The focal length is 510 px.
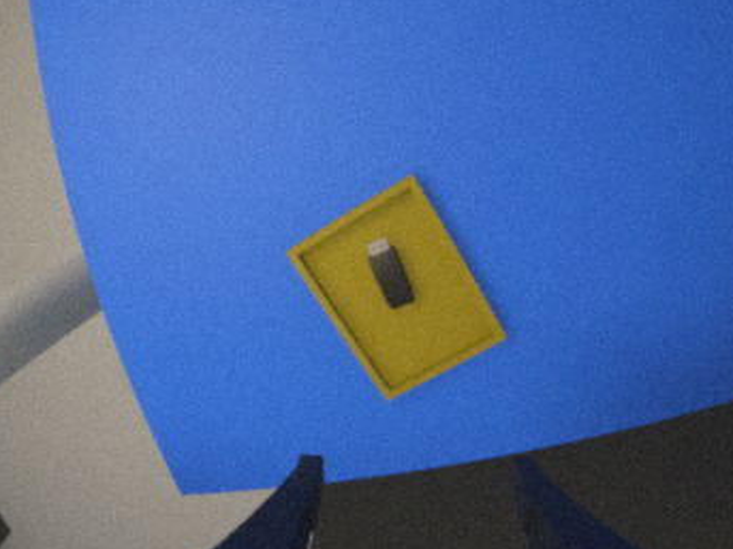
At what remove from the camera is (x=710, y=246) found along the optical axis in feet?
1.14

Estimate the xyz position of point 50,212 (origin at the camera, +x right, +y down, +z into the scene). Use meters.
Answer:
(-0.794, -0.168, 1.124)

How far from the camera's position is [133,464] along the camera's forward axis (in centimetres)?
131.7

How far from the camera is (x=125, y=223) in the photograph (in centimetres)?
37.4

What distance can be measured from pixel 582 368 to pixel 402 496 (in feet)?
2.00

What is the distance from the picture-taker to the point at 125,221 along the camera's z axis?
374 millimetres

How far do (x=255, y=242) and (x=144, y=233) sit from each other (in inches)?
3.62

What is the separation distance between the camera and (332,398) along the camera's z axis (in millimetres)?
403

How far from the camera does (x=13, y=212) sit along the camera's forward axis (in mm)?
1130

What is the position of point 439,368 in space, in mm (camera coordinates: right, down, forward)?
(54, 70, 377)

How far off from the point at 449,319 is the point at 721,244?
0.764 ft

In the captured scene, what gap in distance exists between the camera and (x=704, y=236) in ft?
1.13

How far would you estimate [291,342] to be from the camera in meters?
0.39

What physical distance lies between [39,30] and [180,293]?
0.26 metres
